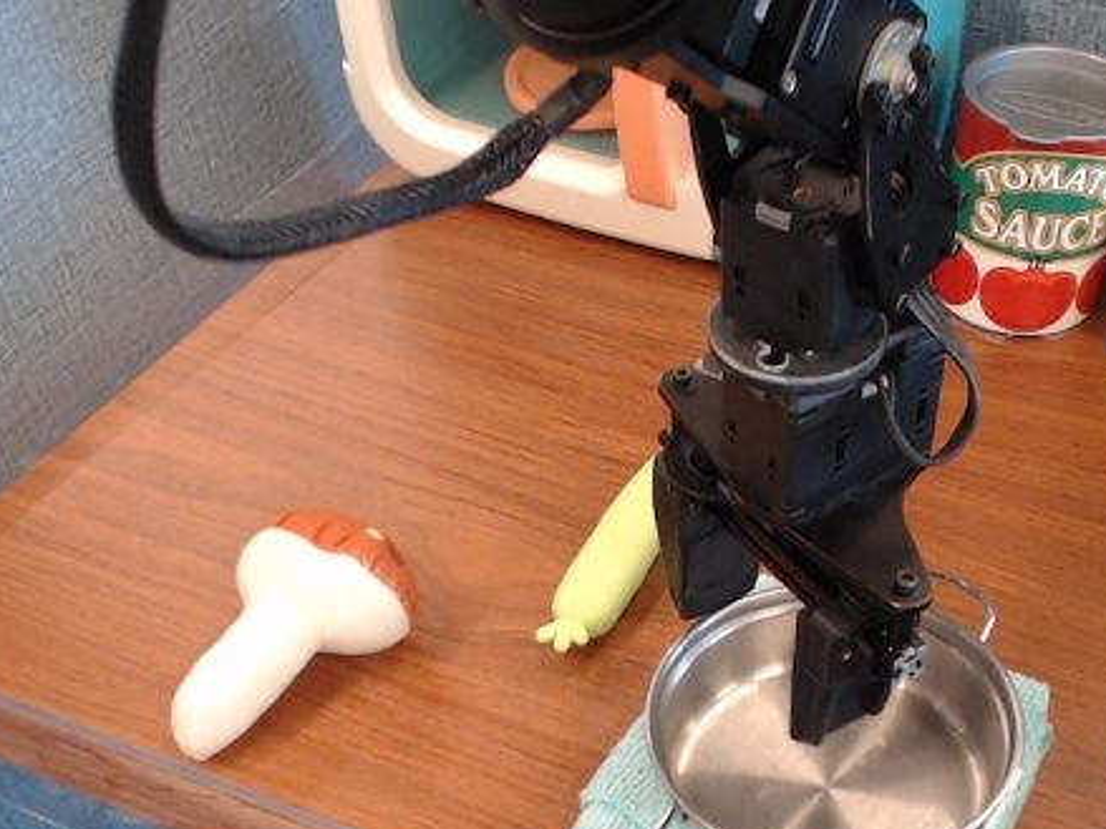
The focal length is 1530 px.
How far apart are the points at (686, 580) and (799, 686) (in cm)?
5.4
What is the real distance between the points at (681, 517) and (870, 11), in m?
0.16
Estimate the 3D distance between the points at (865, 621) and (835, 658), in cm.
1.2
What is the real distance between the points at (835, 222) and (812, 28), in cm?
5.3
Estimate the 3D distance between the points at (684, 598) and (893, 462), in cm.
8.2
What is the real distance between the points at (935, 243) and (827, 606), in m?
0.09
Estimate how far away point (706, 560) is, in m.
0.42
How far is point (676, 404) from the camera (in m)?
0.39
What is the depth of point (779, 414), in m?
0.34
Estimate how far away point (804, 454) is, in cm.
34.7
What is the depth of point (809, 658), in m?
0.37
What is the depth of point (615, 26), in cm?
22.2
